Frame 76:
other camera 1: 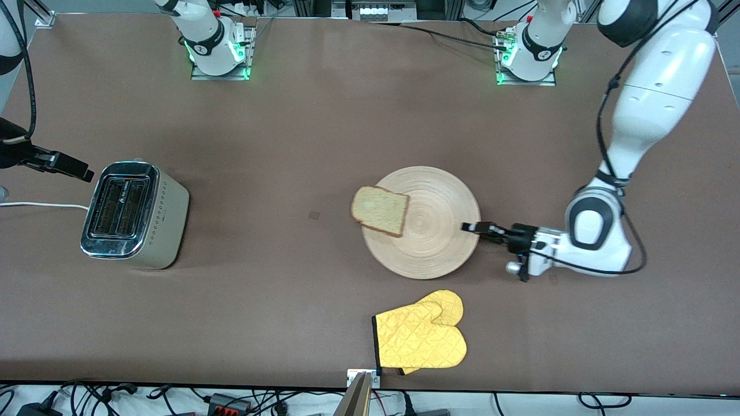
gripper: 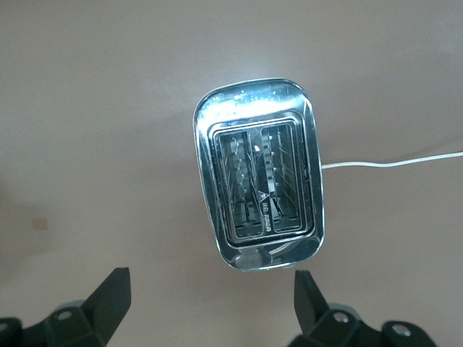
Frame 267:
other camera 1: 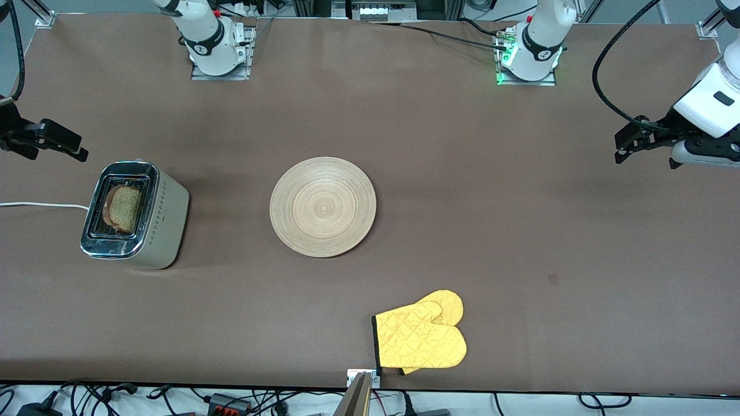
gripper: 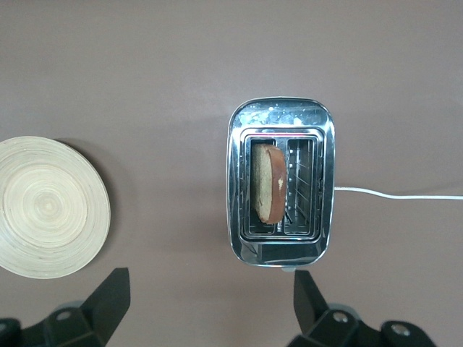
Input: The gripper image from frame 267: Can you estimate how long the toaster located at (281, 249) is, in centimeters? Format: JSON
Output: {"result_cm": 24.5}
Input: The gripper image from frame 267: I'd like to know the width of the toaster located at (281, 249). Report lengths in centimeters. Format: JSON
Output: {"result_cm": 15.5}
